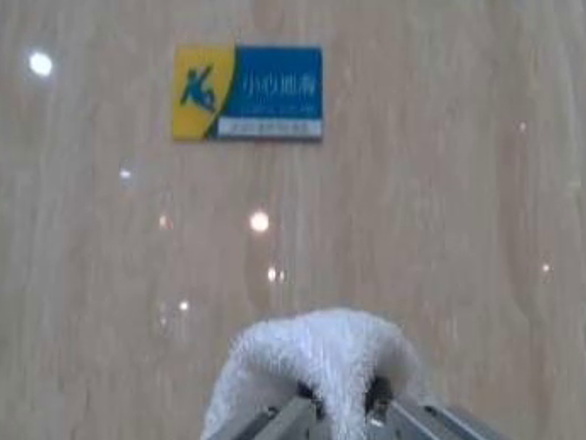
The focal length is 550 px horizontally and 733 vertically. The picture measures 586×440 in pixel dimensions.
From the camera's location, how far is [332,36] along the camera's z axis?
0.446 m

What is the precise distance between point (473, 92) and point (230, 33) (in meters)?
0.199

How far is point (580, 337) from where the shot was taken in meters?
0.384

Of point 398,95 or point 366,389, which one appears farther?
point 398,95

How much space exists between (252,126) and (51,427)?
8.45 inches

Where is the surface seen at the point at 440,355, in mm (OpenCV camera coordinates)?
(105, 71, 386)

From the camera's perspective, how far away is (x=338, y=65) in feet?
1.444

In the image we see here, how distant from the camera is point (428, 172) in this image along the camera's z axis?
417 mm

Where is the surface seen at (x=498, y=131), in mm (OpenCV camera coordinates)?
(161, -52, 422)

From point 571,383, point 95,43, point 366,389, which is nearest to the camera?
point 366,389

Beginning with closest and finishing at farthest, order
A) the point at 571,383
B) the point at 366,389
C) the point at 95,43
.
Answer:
the point at 366,389 → the point at 571,383 → the point at 95,43

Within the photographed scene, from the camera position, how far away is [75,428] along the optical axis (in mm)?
385

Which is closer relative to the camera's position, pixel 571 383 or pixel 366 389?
pixel 366 389

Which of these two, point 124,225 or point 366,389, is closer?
point 366,389

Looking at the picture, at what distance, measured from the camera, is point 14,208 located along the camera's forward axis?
0.423 meters

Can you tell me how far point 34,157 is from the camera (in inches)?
17.02

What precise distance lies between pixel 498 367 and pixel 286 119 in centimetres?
20.8

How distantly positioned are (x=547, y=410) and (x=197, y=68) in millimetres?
323

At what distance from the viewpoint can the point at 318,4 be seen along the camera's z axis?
453 millimetres

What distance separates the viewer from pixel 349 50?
1.451ft

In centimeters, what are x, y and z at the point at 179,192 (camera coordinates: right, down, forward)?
(-8.5, -1.6, 42.1)

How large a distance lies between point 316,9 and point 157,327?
0.227 meters

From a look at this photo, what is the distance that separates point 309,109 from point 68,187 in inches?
7.48
